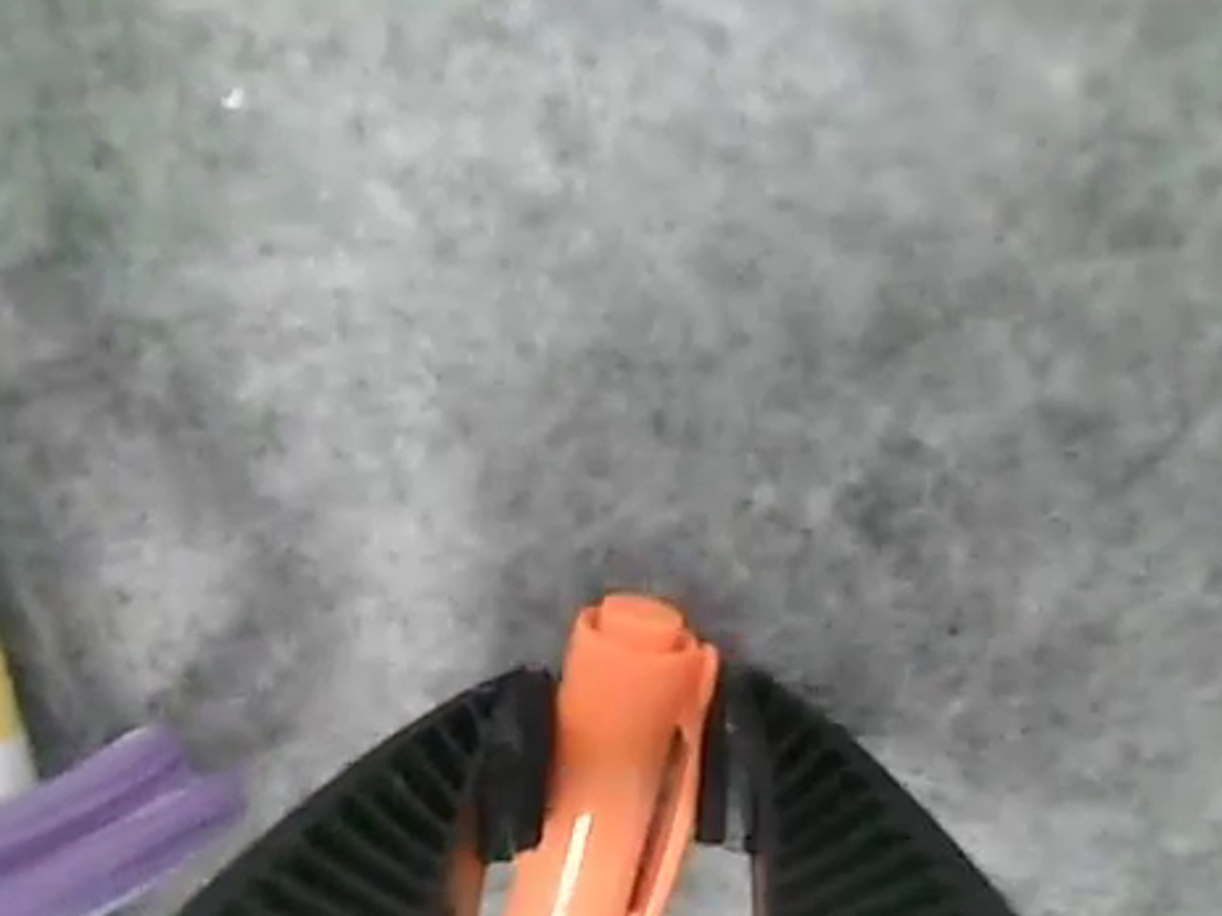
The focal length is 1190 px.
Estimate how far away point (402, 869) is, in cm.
9.5
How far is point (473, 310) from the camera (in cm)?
11.3
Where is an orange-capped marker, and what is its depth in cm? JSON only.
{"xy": [589, 893], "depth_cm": 11.3}
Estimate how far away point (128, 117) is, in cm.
11.2
